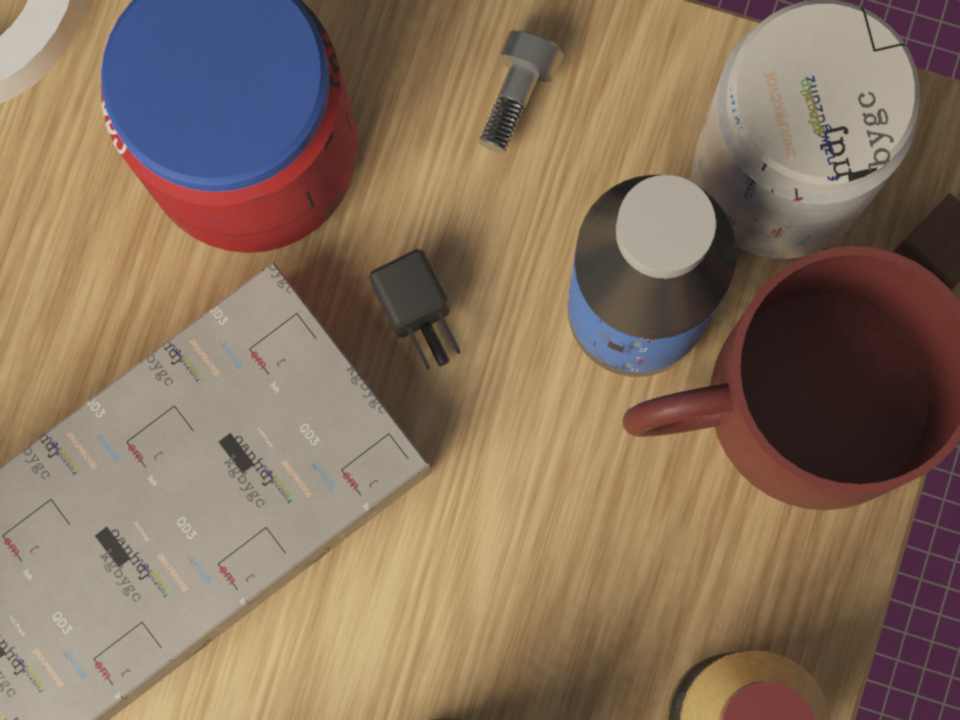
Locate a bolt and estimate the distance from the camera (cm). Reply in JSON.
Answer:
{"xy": [518, 83], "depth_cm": 86.1}

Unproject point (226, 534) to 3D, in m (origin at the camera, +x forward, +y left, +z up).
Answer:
(0.819, 0.091, -0.063)

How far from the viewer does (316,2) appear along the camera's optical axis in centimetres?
88.4

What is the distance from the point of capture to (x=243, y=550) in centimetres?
81.8

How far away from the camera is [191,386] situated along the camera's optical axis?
0.826m

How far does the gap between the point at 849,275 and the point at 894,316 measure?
0.138 ft

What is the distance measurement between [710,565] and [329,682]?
14.9 cm

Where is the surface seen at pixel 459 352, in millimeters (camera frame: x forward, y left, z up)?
(844, 8, 3)

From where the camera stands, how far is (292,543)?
0.818 meters

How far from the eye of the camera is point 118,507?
82.1 cm

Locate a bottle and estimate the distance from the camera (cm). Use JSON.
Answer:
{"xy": [648, 274], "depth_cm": 70.9}

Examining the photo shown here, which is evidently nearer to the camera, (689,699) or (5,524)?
(689,699)

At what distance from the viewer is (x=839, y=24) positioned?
74.8cm

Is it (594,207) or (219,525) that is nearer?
(594,207)

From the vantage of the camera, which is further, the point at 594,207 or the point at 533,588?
the point at 533,588

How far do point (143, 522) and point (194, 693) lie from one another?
0.074 metres

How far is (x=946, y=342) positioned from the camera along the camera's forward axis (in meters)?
0.809

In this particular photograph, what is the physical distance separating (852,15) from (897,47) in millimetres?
18

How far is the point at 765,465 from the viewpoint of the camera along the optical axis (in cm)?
79.5
